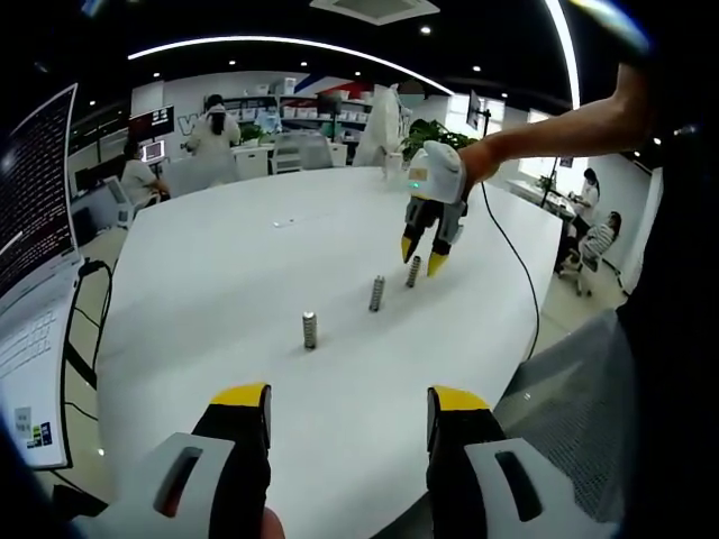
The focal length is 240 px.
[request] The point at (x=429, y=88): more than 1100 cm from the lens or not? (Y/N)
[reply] N
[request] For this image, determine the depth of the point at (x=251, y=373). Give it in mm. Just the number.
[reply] 247
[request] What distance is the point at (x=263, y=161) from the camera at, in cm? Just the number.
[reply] 257.7
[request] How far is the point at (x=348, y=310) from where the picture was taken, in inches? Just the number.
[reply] 13.9
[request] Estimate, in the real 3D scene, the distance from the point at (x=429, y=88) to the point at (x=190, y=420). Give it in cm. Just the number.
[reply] 726.2
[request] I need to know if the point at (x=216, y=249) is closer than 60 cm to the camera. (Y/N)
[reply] Y
